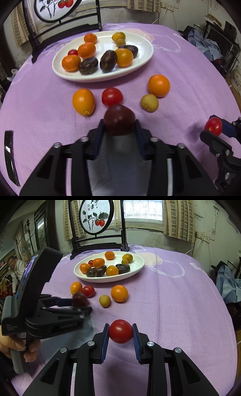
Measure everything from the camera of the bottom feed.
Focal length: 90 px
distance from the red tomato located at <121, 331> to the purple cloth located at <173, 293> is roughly 0.19 meters
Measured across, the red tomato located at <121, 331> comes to 0.03 meters.
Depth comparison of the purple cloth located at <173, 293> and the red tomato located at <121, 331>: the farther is the purple cloth.
